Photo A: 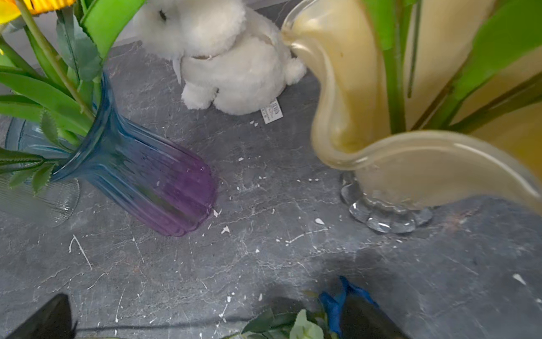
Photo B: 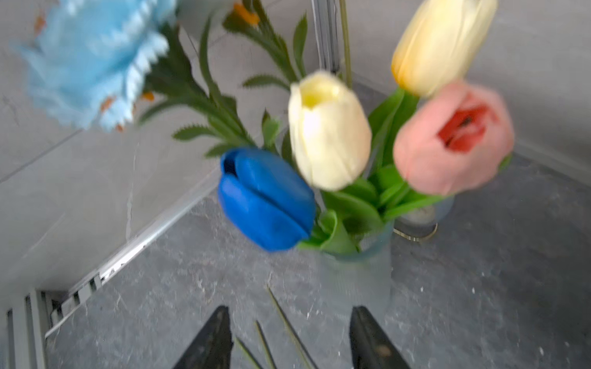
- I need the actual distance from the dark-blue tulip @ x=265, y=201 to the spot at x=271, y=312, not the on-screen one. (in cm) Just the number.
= 31.6
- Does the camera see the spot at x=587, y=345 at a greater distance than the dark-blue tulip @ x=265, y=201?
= yep
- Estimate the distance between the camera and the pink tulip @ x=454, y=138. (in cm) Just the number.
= 7.9
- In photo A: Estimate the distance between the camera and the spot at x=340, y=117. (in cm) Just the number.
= 13.4
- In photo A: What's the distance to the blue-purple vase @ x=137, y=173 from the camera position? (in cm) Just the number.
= 23.9
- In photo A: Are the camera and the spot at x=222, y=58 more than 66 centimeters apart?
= nope
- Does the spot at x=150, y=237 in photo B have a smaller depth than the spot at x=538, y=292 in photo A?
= nope
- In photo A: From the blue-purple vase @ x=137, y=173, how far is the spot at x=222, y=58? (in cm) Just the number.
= 15.5
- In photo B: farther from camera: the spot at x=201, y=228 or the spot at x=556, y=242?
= spot at x=201, y=228
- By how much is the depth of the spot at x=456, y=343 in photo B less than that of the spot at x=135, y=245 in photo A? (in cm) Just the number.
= 6.5
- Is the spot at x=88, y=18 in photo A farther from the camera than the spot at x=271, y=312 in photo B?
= nope
